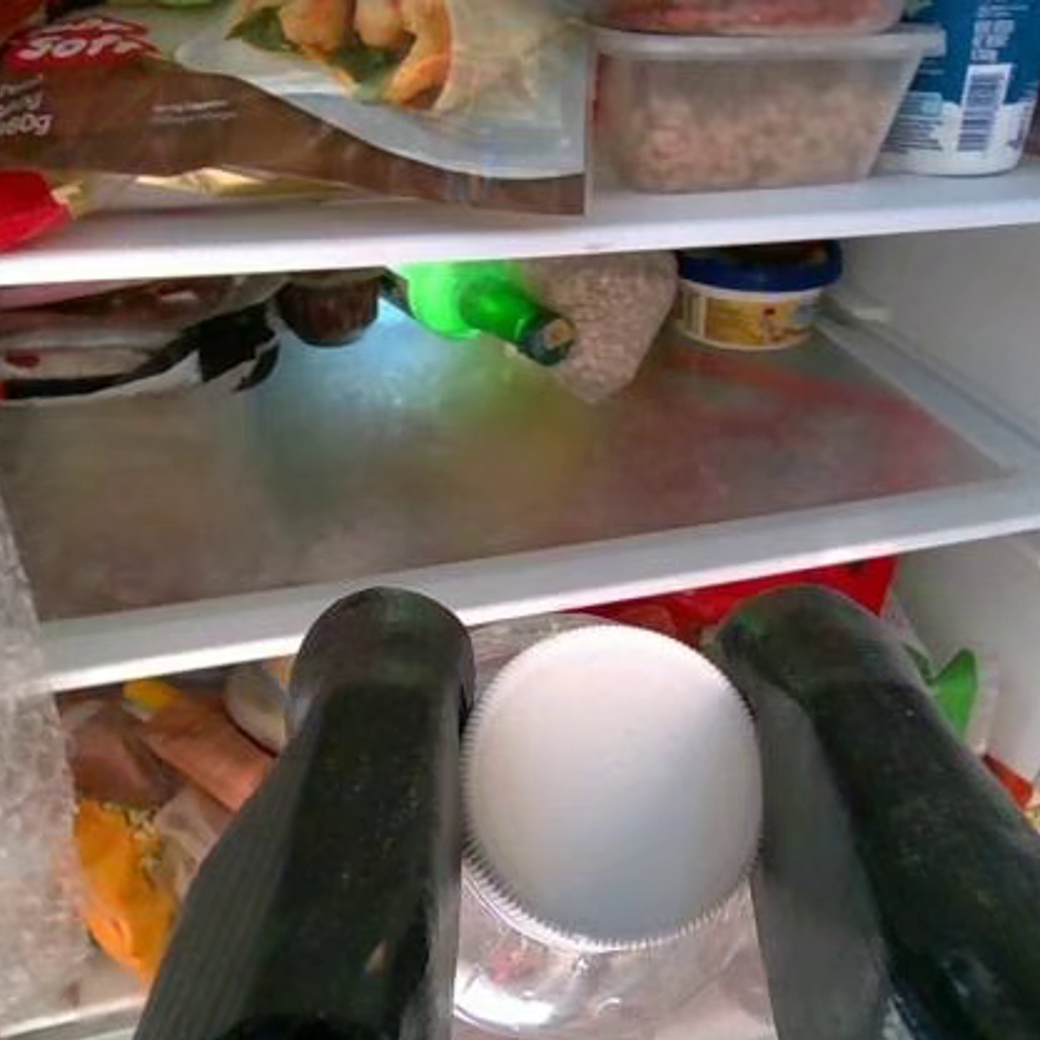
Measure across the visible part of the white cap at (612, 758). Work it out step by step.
Real size: about 2.7 cm
Endpoints: (612, 627), (612, 941)
Apparent size = 941 - 627 = 314 px
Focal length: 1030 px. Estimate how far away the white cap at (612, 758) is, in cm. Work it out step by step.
Distance from the camera = focal length * real size / apparent size = 1030 * 2.7 / 314 = 8.9 cm
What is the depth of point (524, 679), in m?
0.089
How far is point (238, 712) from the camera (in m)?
0.527
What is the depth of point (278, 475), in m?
0.487
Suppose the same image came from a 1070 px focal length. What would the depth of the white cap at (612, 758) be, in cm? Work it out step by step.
Distance from the camera = focal length * real size / apparent size = 1070 * 2.7 / 314 = 9.2 cm
